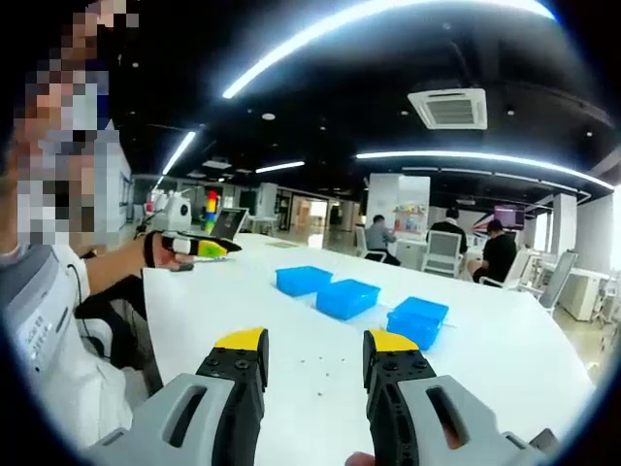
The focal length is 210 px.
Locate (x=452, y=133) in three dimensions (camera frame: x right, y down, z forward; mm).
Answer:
(2222, -1643, 2441)

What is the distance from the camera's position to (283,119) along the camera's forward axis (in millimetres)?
3160

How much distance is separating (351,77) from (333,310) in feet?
8.25

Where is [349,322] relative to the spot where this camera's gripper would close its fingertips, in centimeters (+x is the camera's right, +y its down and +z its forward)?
(7.5, 15.7, 33.6)

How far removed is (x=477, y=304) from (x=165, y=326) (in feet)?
3.13

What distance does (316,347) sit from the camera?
1.159 ft

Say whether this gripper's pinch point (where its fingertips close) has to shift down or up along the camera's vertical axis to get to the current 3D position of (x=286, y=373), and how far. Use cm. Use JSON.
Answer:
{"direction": "down", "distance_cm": 16.2}

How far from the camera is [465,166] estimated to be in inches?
142.66

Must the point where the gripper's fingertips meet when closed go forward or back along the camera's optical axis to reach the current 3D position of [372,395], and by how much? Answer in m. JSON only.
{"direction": "back", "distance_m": 0.059}

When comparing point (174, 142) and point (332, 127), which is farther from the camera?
point (174, 142)

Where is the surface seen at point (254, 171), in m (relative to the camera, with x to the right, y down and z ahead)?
(-1.533, -1.654, 4.945)

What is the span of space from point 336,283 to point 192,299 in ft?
1.37

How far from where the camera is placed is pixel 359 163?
458.1 cm

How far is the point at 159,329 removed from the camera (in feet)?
0.96

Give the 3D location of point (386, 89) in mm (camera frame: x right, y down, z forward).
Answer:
(898, -1812, 1960)

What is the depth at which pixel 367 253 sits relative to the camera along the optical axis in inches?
115.71

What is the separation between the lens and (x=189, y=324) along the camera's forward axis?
347 mm

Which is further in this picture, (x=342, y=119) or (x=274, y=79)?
(x=342, y=119)

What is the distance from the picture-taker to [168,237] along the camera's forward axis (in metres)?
0.29

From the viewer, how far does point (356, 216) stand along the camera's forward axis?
466.1cm

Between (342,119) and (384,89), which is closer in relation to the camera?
(384,89)

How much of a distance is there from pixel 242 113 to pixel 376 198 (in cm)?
335.6

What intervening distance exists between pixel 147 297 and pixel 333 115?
3311 millimetres

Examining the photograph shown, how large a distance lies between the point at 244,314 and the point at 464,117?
2895 mm

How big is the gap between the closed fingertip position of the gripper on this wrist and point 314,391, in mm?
201

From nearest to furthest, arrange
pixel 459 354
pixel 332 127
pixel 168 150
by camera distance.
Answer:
pixel 459 354, pixel 332 127, pixel 168 150

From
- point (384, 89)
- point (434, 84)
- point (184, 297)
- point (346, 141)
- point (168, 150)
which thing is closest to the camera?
point (184, 297)
